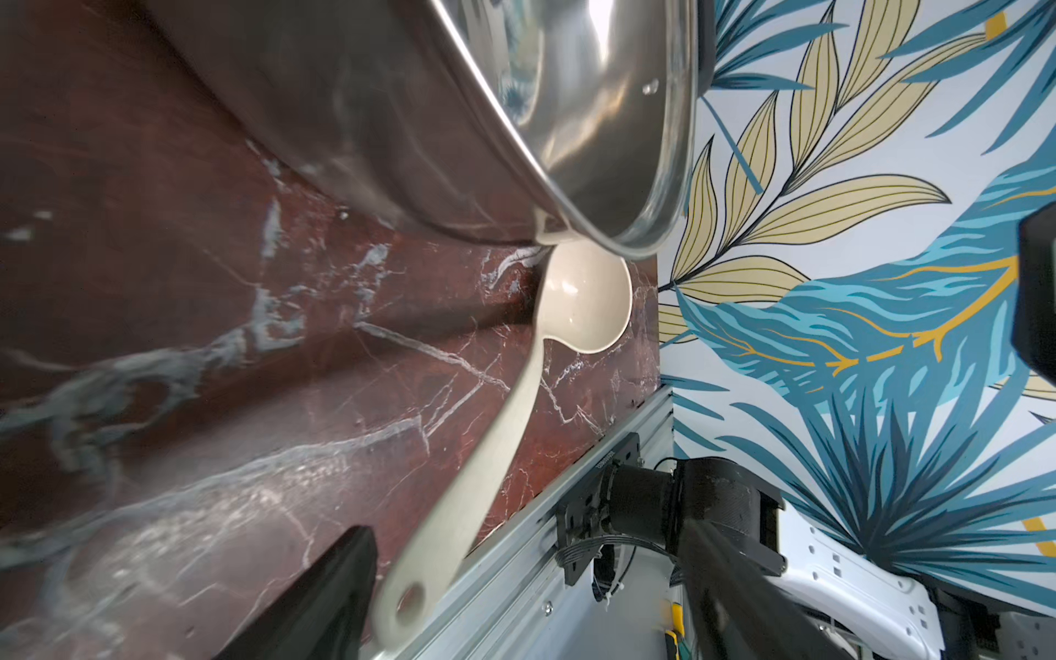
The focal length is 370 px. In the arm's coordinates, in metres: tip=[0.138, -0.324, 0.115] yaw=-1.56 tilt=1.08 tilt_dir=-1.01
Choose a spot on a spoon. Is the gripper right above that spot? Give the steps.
Spoon: at (584, 292)
Where the gripper would land: (308, 461)
Gap right in the picture ≈ 0.211 m
Gap up in the picture ≈ 0.081 m
Picture right, in the arm's axes = (cos(yaw), sin(yaw)) = (cos(-1.56), sin(-1.56)) = (0.011, -1.000)
Picture up, in the arm's axes = (-sin(yaw), cos(yaw)) = (1.000, 0.011)
Move = gap right * picture right + gap up * picture up = 0.211 * (0.011, -1.000) + 0.081 * (1.000, 0.011) = (0.083, -0.210) m
New position = tip + move = (0.138, -0.324) + (0.083, -0.210) = (0.221, -0.534) m
Length of the move = sqrt(0.083^2 + (-0.210)^2) = 0.226 m
Lined up (within 0.02 m)? 0.226 >= 0.02, so no
